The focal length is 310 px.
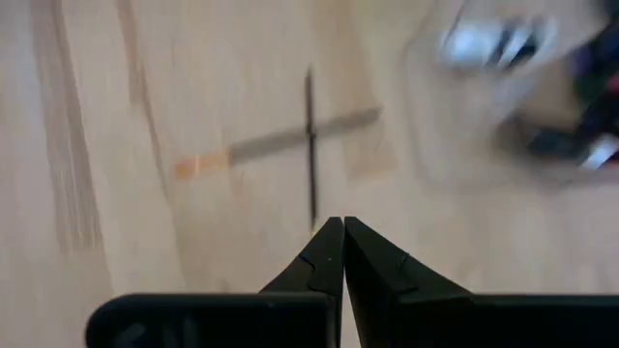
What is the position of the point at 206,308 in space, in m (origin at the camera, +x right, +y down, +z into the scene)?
(-0.012, 0.015, 0.036)

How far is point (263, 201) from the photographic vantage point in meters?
0.25

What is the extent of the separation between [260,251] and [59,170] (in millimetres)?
156

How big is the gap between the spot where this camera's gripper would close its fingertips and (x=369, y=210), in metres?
0.17

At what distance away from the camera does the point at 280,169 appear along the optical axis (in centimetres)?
26.0

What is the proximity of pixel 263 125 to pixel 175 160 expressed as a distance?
7.5 centimetres

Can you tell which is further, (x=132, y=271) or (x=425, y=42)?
(x=425, y=42)

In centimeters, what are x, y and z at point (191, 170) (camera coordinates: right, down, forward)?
(-9.2, -0.4, 24.4)

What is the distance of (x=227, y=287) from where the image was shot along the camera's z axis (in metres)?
0.24

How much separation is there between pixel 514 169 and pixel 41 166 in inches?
15.85

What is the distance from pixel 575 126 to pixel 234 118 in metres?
0.34

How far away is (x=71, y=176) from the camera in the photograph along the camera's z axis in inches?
8.88

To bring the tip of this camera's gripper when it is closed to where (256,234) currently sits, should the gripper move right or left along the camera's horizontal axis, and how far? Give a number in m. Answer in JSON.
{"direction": "left", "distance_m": 0.053}

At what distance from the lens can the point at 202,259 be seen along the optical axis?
235mm

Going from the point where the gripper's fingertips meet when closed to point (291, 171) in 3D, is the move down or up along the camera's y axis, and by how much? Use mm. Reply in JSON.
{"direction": "up", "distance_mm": 22}

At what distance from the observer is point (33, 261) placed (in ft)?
0.70

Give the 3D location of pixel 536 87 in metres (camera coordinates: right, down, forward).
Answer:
(0.239, -0.094, 0.332)

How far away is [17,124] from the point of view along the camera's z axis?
22.4 centimetres

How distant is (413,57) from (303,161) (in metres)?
0.15

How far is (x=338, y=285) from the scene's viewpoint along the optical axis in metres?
0.06

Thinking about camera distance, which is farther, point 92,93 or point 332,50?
point 332,50

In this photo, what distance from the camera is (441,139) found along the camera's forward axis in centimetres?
29.8

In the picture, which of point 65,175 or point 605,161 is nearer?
point 65,175

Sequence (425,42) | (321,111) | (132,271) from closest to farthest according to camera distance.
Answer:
(132,271)
(321,111)
(425,42)

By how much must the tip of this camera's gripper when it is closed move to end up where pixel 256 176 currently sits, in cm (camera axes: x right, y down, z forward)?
(-5.4, -1.8, 14.6)

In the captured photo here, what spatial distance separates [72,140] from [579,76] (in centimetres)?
45.9

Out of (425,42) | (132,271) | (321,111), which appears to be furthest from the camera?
(425,42)
